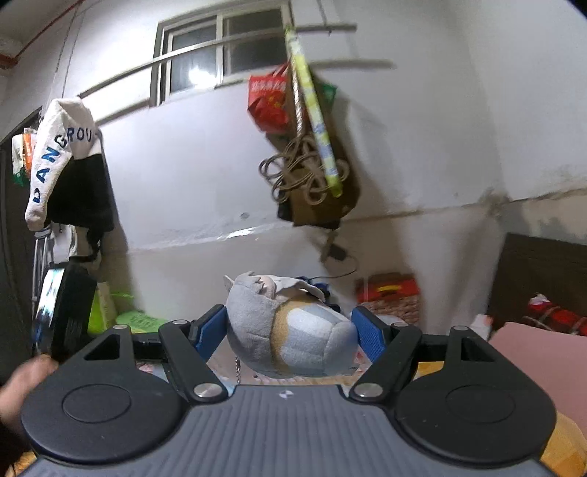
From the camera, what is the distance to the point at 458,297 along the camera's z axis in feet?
3.317

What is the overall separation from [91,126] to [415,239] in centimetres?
158.5

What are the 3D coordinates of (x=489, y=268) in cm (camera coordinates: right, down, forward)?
(86.0, 8.8, 98.0)

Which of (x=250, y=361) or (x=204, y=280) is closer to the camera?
(x=250, y=361)

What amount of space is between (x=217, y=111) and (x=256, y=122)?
10.78 inches

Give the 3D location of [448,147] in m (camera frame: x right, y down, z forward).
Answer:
(0.651, -0.417, 0.958)

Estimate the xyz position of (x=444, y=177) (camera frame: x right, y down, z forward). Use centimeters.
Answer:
(61.7, -28.4, 97.5)

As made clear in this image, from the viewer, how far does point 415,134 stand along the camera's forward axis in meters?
0.971

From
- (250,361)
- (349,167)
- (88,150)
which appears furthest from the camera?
(88,150)

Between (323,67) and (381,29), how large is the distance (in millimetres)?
381

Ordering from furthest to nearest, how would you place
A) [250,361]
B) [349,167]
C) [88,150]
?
[88,150] → [349,167] → [250,361]

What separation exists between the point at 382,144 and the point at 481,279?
71.8cm

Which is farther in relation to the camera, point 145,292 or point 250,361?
point 145,292

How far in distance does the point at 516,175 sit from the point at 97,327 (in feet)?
6.276

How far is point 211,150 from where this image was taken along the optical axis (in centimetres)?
106.1

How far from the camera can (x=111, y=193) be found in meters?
1.125

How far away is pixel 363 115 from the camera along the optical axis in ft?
3.237

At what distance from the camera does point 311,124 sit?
0.806m

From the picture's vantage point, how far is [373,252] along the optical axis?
1.036 meters

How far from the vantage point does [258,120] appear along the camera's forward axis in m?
0.889

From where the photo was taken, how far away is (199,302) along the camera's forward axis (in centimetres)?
112.7

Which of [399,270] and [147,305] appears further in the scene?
[147,305]

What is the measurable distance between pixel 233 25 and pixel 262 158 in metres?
0.817
